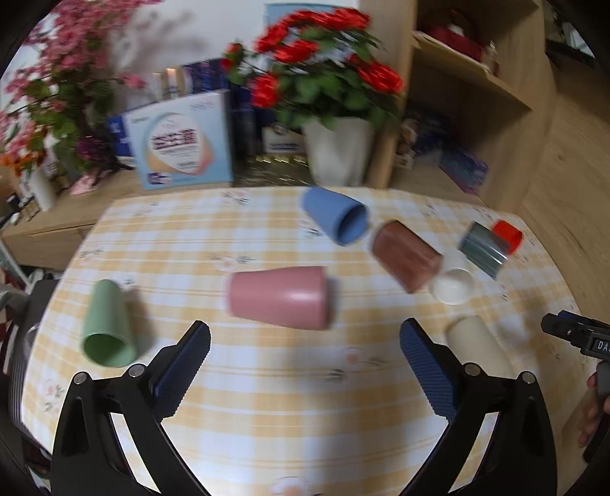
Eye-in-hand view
distance from camera to the spot at (119, 194)?
Answer: 54 cm
What distance is the spot at (355, 242) from the camera at?
Answer: 37 cm
The spot at (321, 242) vs the spot at (400, 399), which is nearer the lens?
Answer: the spot at (400, 399)
When you look at this picture and think about how far things are from the camera, which would you say is nearer, the spot at (453, 173) or the spot at (160, 142)?
Answer: the spot at (160, 142)
How far back from the lens is the spot at (321, 69)?
Answer: 29 cm
